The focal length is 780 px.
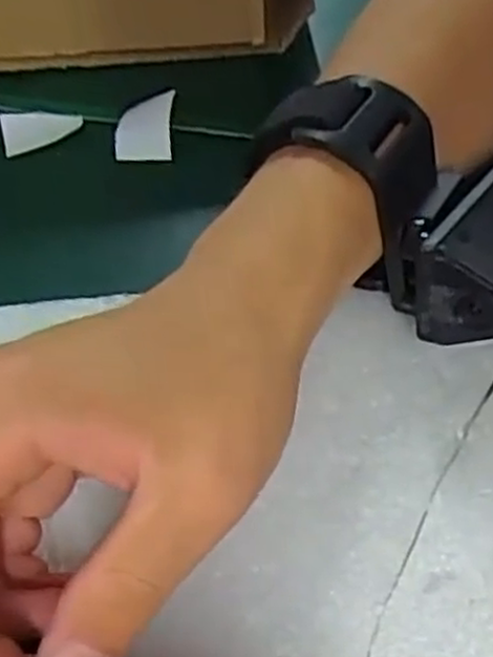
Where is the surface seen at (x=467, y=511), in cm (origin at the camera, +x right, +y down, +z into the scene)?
(6.6, 5.5, 22.5)

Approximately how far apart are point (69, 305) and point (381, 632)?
145mm

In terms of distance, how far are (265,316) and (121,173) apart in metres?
0.133

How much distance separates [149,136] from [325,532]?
0.566 feet

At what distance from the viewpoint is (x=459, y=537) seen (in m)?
0.221

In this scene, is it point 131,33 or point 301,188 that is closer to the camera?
point 301,188

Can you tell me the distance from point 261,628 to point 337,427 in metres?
0.066

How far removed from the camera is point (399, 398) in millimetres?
250

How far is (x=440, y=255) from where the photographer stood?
0.737 ft

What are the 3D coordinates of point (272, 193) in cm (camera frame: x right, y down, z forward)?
(0.8, -3.9, 23.7)

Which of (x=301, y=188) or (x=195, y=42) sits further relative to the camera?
(x=195, y=42)

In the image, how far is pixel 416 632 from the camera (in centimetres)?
20.7

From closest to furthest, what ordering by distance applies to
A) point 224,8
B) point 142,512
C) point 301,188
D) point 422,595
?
point 142,512, point 422,595, point 301,188, point 224,8

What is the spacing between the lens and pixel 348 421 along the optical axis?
9.62 inches

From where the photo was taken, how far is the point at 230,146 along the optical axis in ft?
1.053

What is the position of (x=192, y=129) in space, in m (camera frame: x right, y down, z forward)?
(-0.020, -0.076, 0.323)

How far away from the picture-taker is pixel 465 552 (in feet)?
0.717

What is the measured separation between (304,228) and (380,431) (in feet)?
0.220

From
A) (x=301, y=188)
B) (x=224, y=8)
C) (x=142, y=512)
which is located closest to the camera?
(x=142, y=512)

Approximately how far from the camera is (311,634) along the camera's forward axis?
0.210m

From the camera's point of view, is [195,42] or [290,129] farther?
[195,42]

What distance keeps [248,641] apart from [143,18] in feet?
0.794

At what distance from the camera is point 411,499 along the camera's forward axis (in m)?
0.230
